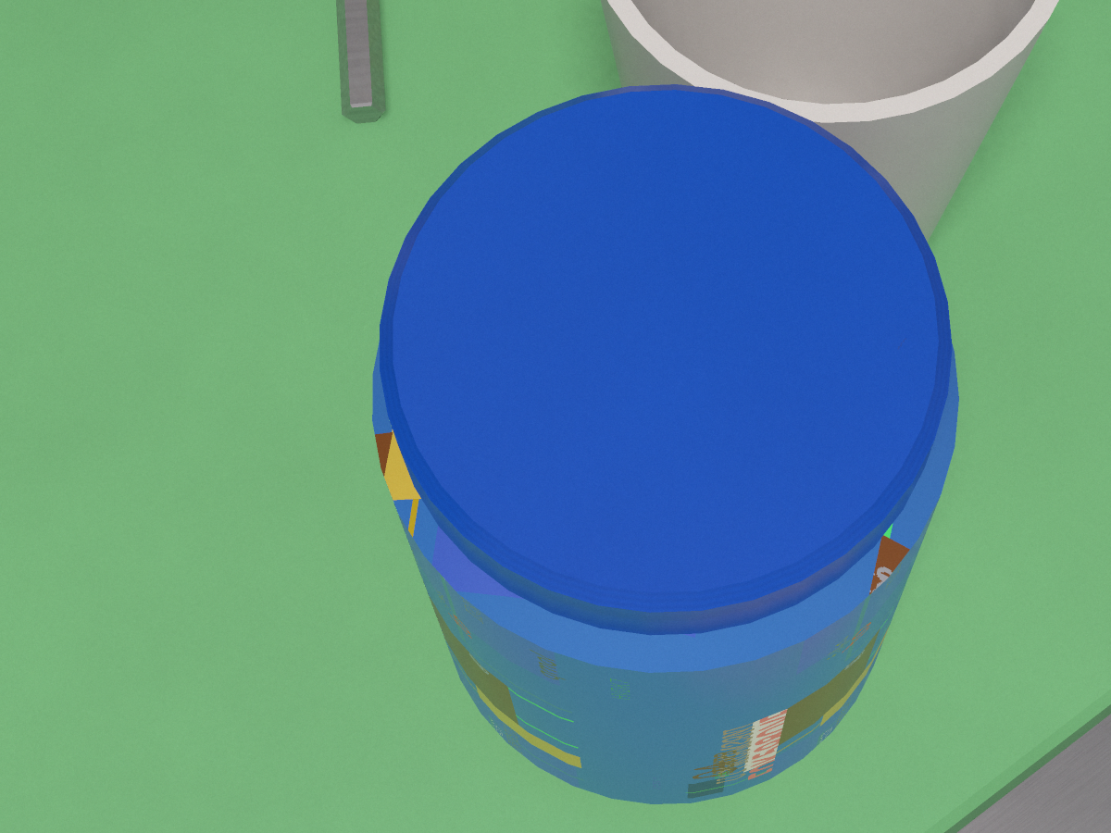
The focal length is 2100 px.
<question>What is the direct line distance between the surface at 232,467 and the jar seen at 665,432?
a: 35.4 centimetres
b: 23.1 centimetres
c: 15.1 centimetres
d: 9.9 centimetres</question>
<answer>c</answer>
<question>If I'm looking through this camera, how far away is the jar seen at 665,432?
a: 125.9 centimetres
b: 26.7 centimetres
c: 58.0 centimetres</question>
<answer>b</answer>
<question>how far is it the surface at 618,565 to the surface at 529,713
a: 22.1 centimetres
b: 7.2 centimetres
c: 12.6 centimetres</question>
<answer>b</answer>
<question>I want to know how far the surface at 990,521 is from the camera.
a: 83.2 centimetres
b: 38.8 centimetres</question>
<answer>b</answer>
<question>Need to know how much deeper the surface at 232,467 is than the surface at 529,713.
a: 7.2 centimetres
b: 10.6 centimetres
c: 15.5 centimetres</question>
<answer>a</answer>
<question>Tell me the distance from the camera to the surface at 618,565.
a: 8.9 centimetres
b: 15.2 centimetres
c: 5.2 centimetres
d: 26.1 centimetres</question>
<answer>d</answer>
